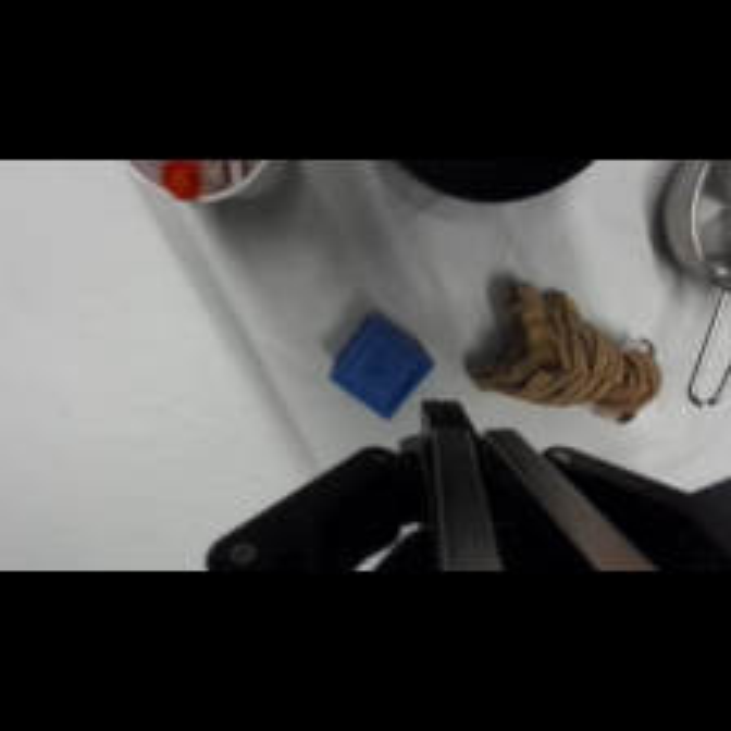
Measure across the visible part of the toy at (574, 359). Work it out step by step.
Real size ≈ 6.1 cm
Edges: (561, 406), (586, 321)
Size in pixels = sqrt((586 - 561)^2 + (406 - 321)^2) = 89 px
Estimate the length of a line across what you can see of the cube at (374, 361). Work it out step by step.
Real size ≈ 5.9 cm
Edges: (347, 341), (412, 389)
Size in pixels = sqrt((412 - 347)^2 + (389 - 341)^2) = 81 px
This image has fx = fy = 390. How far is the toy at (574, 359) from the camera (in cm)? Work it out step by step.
Depth = focal length * real size / size in pixels = 390 * 6.1 / 89 = 26.7 cm
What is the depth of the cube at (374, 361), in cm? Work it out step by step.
Depth = focal length * real size / size in pixels = 390 * 5.9 / 81 = 28.4 cm
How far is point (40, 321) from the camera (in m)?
0.319
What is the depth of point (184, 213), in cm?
30.0
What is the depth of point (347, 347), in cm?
30.3
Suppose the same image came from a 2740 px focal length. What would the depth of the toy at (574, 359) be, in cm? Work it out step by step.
Depth = focal length * real size / size in pixels = 2740 * 6.1 / 89 = 187.8 cm
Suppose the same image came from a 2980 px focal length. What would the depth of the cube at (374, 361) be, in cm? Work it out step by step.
Depth = focal length * real size / size in pixels = 2980 * 5.9 / 81 = 217.1 cm
